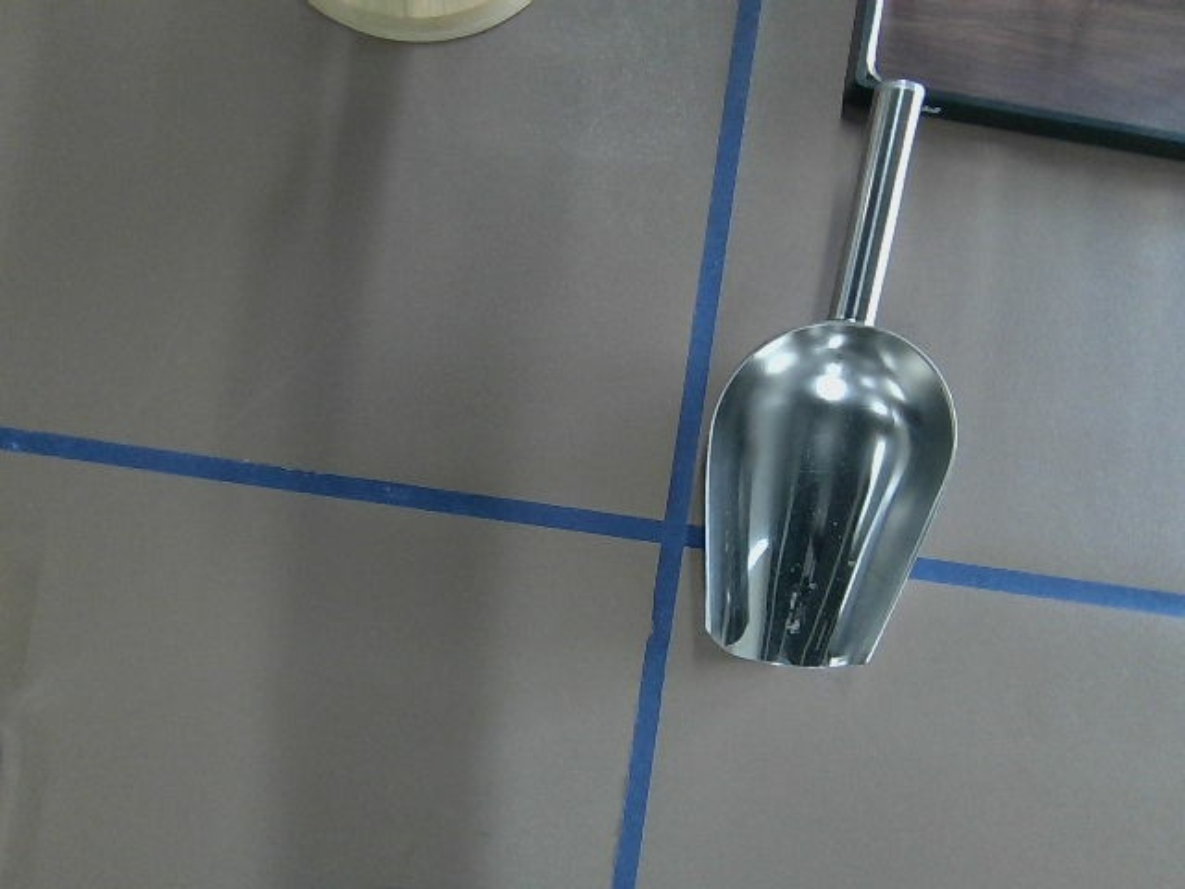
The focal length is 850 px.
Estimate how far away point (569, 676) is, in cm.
37.4
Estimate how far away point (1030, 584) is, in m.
0.384
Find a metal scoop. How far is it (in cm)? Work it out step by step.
Location: (830, 491)
Endpoints: (760, 347), (955, 412)
Span in the image = √((955 - 760)² + (412 - 347)²) = 206 px
Physical span ≈ 8.3 cm
Distance = focal length · physical span / span in the image = 850 · 8.3 / 206 = 34.2 cm
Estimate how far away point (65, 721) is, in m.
0.364
